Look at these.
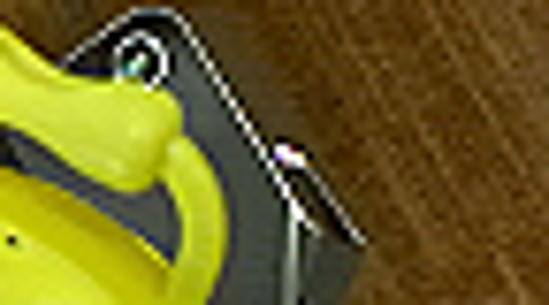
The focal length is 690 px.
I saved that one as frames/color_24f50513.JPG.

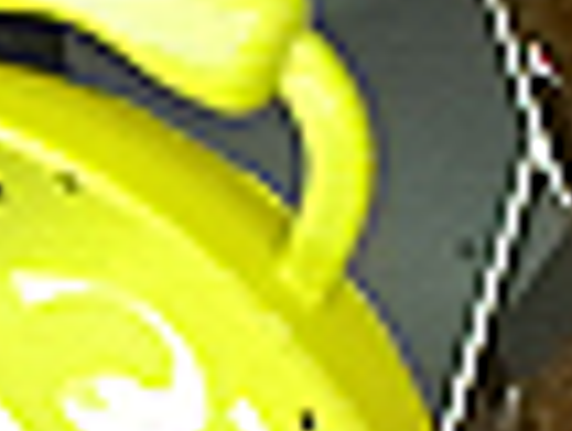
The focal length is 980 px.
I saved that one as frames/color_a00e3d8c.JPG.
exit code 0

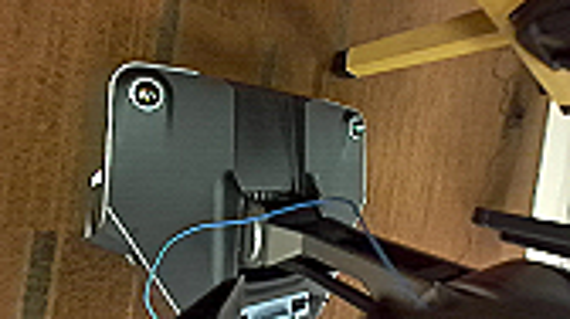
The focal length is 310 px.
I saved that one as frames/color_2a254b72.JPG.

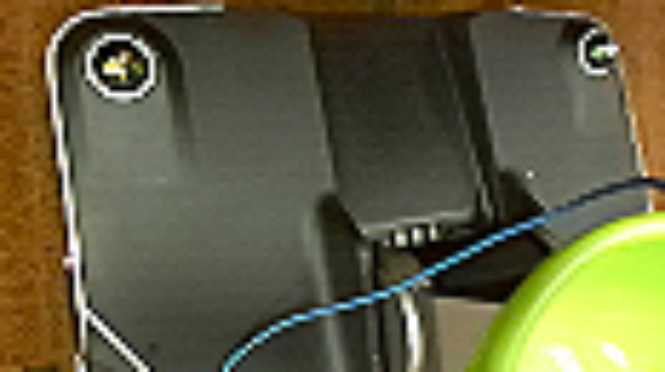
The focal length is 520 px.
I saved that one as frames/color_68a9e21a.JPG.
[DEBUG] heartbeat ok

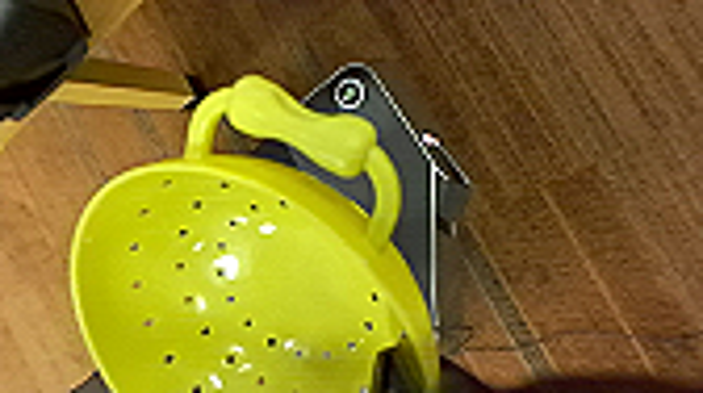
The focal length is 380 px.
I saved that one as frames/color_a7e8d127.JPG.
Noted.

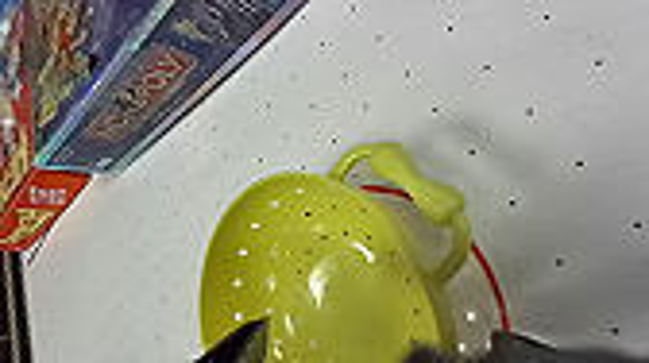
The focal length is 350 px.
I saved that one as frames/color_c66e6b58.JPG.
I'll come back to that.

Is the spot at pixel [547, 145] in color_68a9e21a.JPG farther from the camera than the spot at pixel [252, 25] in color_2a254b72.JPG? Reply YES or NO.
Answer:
NO
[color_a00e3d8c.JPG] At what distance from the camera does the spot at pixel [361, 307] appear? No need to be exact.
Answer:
approximately 13 cm
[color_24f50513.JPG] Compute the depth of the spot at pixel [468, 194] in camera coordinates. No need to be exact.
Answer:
approximately 90 cm
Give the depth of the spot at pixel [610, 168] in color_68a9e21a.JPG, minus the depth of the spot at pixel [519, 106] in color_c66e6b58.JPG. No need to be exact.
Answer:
49 cm
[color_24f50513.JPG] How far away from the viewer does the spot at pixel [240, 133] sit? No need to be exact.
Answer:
approximately 64 cm
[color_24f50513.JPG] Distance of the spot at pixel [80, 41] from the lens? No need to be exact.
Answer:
approximately 98 cm
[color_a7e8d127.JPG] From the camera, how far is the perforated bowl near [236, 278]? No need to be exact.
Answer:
approximately 16 cm
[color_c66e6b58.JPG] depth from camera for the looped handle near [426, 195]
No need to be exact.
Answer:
approximately 10 cm
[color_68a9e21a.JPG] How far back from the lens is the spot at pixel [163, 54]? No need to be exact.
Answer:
approximately 45 cm
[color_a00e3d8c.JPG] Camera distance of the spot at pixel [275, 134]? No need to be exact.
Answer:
approximately 49 cm
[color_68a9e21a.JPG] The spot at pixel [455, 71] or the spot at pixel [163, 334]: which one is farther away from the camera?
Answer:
the spot at pixel [455, 71]
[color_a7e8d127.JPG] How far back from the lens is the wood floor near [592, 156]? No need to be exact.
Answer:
approximately 82 cm
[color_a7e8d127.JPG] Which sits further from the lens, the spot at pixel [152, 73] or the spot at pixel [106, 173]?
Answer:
the spot at pixel [106, 173]
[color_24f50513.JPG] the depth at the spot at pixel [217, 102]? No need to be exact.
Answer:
approximately 64 cm
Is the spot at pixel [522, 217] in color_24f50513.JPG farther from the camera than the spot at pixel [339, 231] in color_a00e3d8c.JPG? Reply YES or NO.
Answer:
YES
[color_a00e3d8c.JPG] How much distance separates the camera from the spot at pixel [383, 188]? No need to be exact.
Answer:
approximately 46 cm
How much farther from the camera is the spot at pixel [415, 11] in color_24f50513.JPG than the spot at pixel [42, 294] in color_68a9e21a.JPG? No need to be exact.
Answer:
24 cm
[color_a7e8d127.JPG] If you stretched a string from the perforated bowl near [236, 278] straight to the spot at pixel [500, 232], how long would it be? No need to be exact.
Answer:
approximately 86 cm
